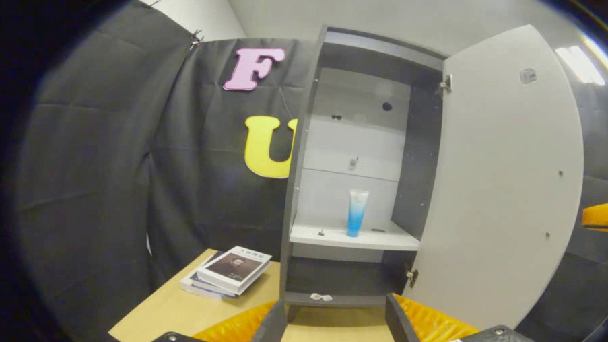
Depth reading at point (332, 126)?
about 32.0 inches
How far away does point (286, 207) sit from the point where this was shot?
about 19.1 inches
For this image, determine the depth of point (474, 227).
about 11.9 inches
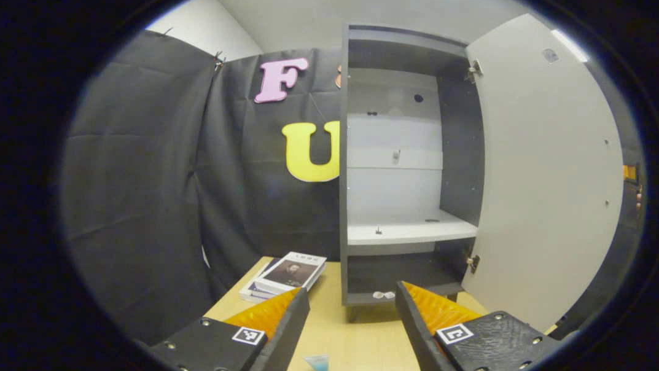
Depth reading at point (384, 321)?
about 18.1 inches
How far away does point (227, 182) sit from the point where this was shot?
about 37.0 inches
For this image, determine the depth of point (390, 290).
about 18.4 inches
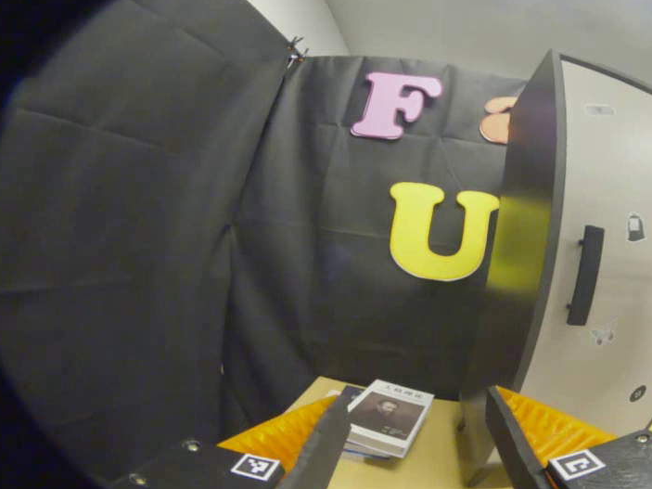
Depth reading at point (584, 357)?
about 11.0 inches
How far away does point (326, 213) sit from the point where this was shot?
about 39.3 inches
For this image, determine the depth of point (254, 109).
about 39.9 inches
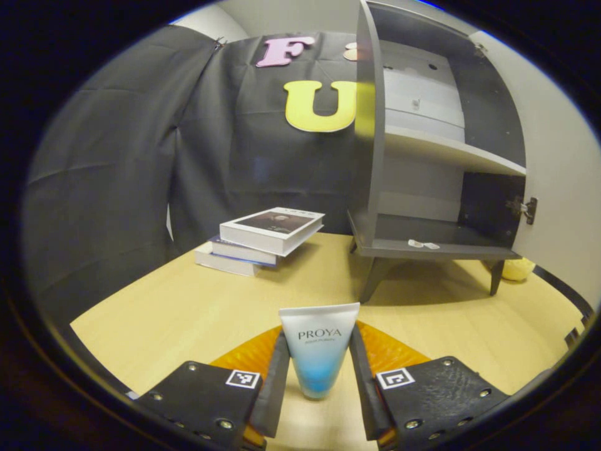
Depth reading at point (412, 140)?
about 10.2 inches
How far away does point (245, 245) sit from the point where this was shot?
about 16.2 inches
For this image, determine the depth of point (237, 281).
about 16.0 inches
